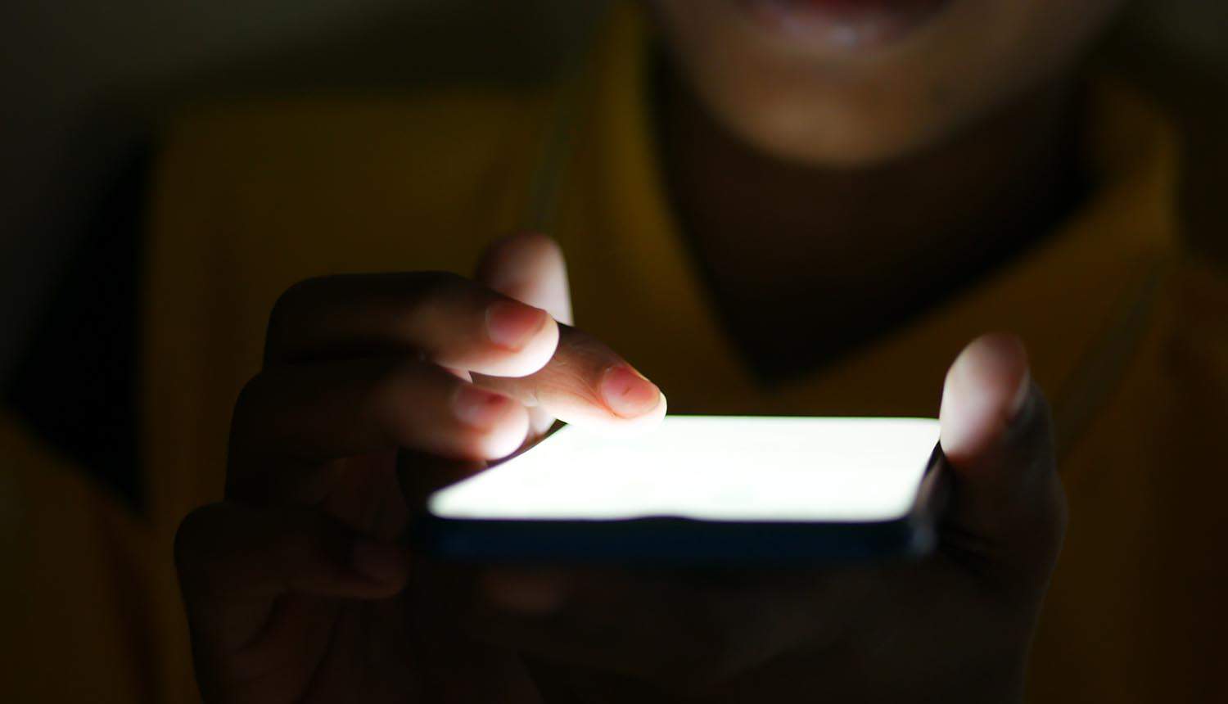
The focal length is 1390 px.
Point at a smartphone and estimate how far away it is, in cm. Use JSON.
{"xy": [702, 497], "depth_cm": 20.4}
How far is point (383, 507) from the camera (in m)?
0.263
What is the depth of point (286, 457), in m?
0.239
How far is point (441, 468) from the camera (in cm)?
22.3
